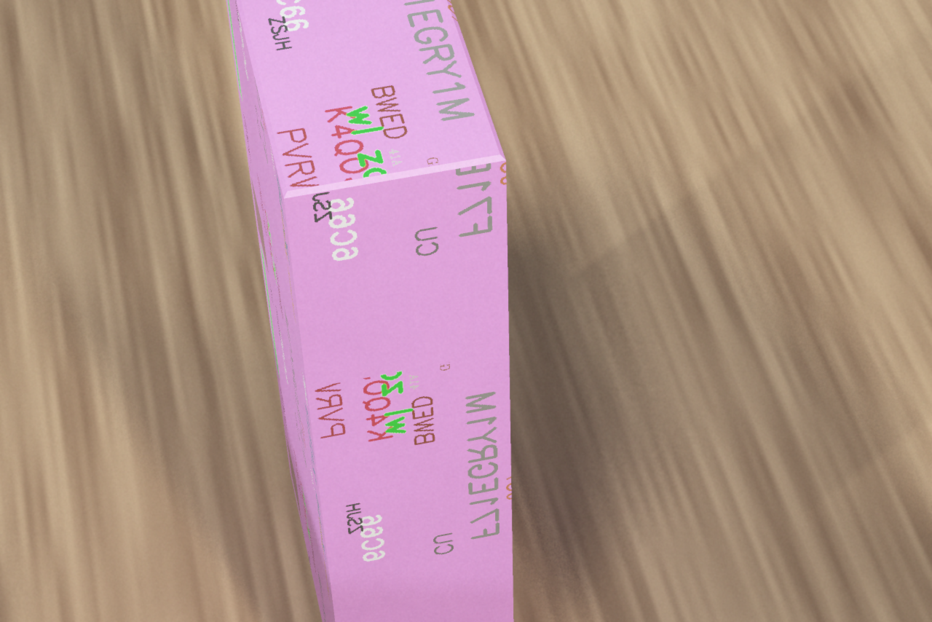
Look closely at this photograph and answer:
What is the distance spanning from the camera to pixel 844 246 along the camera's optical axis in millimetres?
600

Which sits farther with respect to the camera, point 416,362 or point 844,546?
point 844,546

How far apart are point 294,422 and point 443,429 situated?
0.223 ft

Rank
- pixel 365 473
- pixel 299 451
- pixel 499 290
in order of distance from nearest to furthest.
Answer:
pixel 499 290
pixel 365 473
pixel 299 451

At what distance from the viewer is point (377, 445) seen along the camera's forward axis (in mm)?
413

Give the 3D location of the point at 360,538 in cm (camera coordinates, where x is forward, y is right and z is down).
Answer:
(43.3, -2.1, 4.6)

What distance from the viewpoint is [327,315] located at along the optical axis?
38.4 centimetres

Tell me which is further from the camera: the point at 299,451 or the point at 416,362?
the point at 299,451

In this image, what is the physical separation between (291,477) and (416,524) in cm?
11.7

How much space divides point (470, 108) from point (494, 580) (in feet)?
0.398

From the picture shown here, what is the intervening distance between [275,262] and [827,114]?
25.9 centimetres

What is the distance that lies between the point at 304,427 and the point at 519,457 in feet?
0.425

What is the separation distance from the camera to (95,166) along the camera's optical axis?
2.069 ft

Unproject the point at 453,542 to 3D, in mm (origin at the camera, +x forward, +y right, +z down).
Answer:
(441, -3, 48)

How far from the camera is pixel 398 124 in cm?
37.2

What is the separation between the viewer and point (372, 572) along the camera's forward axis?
0.442 meters

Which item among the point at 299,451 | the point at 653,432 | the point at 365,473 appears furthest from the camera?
the point at 653,432

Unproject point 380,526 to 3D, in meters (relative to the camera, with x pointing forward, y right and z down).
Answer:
(0.432, -0.017, 0.043)

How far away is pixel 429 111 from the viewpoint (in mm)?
374

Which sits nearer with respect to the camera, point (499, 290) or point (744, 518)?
point (499, 290)

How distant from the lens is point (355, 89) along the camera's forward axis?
0.379 meters

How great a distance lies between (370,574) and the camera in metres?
0.443
